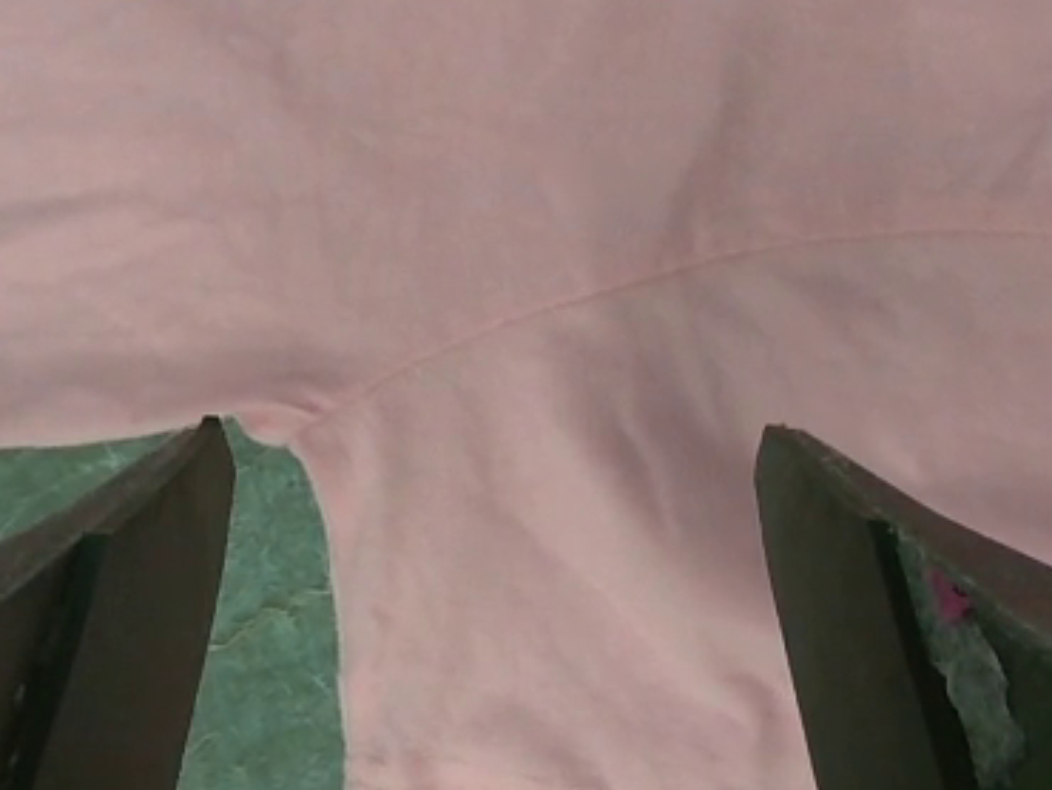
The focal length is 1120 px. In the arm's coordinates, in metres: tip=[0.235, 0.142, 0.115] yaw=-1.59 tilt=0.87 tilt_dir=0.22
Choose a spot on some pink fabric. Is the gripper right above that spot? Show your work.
Pink fabric: at (507, 58)
Spot straight below the gripper: (621, 379)
Gap right in the picture ≈ -0.024 m
Gap up in the picture ≈ 0.072 m
Picture right, in the arm's axes = (cos(yaw), sin(yaw)) = (cos(-1.59), sin(-1.59)) = (-0.019, -1.000)
Picture up, in the arm's axes = (-sin(yaw), cos(yaw)) = (1.000, -0.019)
Move = gap right × picture right + gap up × picture up = -0.024 × (-0.019, -1.000) + 0.072 × (1.000, -0.019) = (0.072, 0.023) m
New position = tip + move = (0.235, 0.142) + (0.072, 0.023) = (0.307, 0.165) m
Distance to move = √(0.072² + 0.023²) = 0.076 m
Lined up (within 0.02 m)? 0.076 ≥ 0.02, so no
